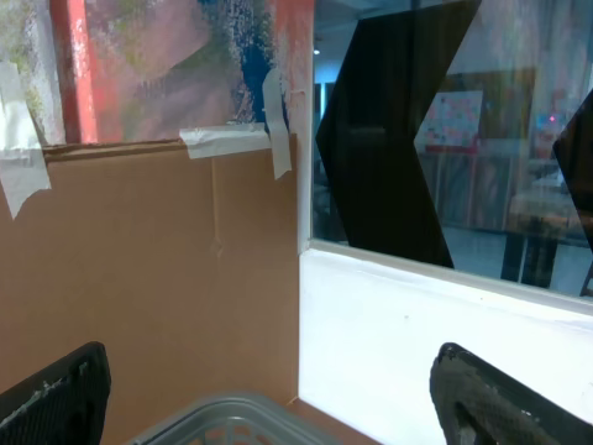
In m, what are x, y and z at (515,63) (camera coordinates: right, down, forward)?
(0.312, -0.227, 0.594)

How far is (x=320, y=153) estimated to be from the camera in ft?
2.72

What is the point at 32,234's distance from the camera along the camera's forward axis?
0.43 m

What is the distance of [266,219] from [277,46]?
12.24 inches

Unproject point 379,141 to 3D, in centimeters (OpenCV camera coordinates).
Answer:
(15.0, -14.7, 74.6)

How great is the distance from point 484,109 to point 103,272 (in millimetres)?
601

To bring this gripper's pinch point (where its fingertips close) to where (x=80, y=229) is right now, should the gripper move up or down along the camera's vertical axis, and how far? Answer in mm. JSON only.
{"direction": "up", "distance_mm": 25}

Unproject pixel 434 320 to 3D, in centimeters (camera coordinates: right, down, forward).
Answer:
(23.5, 16.9, 70.7)

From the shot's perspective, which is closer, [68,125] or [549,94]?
[68,125]

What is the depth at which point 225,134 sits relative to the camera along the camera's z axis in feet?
2.10

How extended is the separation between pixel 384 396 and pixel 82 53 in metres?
0.76

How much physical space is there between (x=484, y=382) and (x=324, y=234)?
786 millimetres

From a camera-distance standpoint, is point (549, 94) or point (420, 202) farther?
point (420, 202)

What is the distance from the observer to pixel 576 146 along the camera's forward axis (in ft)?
1.87

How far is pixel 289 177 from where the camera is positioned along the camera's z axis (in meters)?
0.79

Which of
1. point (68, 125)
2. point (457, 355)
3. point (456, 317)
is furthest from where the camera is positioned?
point (456, 317)

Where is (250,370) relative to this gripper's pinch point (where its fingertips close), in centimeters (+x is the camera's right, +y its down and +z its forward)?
(-8.4, 25.6, 68.6)

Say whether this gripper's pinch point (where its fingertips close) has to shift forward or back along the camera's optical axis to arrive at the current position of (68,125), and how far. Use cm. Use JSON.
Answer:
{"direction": "forward", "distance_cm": 36.3}

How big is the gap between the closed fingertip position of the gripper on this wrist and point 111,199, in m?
0.47

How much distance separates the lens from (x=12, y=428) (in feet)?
0.20

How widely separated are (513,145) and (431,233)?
0.614 ft

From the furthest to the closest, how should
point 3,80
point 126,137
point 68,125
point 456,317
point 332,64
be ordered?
1. point 332,64
2. point 456,317
3. point 126,137
4. point 68,125
5. point 3,80

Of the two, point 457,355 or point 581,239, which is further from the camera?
point 581,239

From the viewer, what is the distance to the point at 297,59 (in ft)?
2.48

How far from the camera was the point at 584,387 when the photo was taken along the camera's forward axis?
588 millimetres

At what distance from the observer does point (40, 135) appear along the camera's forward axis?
17.01 inches

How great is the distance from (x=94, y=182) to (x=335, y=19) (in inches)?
21.16
